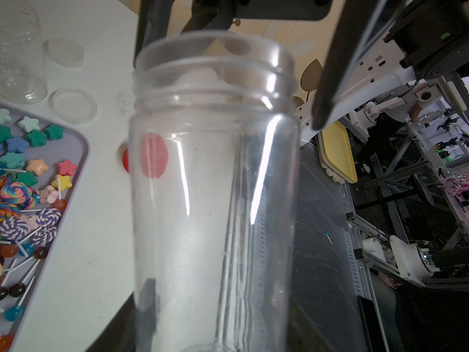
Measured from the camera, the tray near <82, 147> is 33 centimeters away.
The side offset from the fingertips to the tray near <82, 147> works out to 21 centimeters to the left.
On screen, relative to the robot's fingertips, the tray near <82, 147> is higher.
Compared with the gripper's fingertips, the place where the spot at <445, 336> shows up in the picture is lower.
